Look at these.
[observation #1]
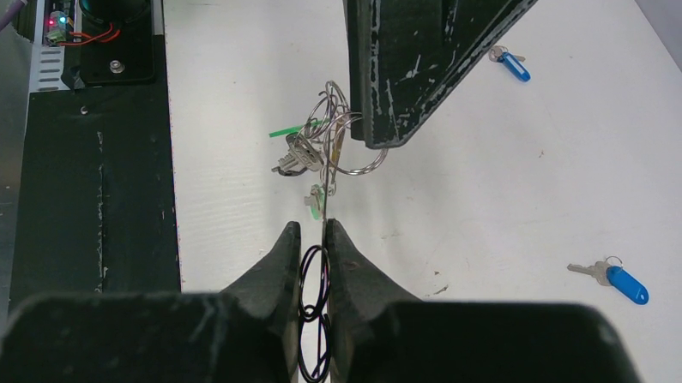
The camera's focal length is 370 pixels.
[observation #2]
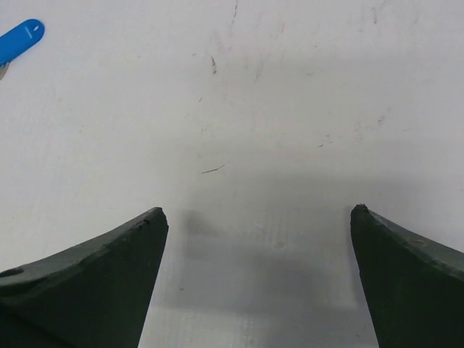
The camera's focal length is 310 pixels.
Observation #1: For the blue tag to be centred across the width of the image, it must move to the left.
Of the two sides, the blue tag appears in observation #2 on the left.
